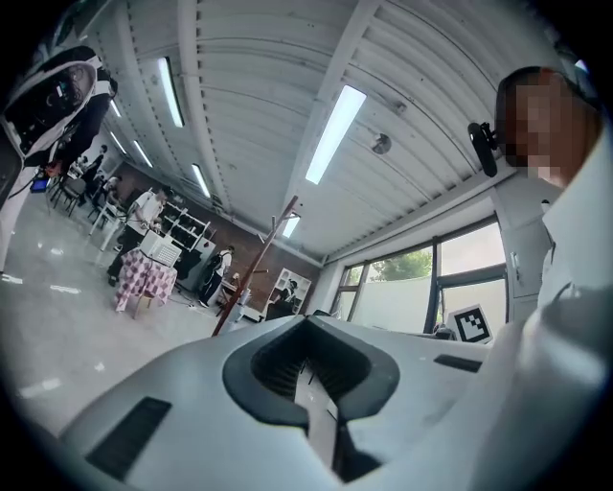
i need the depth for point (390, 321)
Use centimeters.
197 centimeters.

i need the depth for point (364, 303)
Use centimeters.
276 centimeters.

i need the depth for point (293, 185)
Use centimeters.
230 centimeters.

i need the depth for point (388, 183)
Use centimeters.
175 centimeters.

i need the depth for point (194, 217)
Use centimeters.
426 centimeters.

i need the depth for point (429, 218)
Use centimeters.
169 centimeters.

